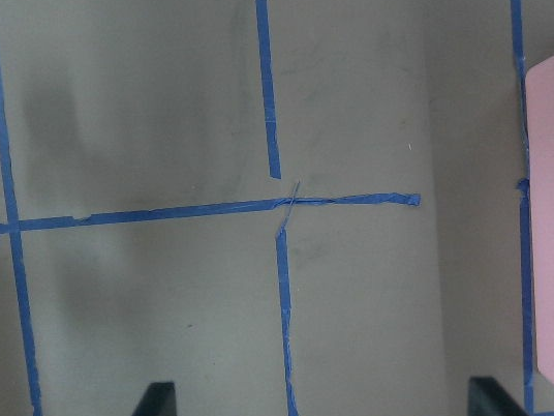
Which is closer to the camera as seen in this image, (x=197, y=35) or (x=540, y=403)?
(x=197, y=35)

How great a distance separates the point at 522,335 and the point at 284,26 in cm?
37.5

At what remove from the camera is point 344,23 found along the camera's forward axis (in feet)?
1.445

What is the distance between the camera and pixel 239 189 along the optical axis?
448mm

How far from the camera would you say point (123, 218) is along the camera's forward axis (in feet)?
1.462

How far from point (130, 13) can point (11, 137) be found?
15.4cm

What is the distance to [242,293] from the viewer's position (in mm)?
454

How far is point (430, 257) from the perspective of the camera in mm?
458

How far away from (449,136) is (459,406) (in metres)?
0.265

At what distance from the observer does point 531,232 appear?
1.507ft

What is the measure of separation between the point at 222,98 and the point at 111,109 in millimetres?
101

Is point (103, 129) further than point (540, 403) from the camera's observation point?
No

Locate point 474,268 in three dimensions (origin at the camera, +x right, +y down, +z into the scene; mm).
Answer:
(191, 59, 461)

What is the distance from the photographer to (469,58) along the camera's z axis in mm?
447

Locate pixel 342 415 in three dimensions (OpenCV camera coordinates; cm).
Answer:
(6.4, 20.3, 46.5)

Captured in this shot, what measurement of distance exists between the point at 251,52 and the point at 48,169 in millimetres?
214

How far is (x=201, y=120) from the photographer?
44.2 cm

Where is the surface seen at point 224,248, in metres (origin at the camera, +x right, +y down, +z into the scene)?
(-0.049, 0.038, 0.451)

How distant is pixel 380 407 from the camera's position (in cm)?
46.6

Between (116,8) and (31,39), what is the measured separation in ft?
0.264
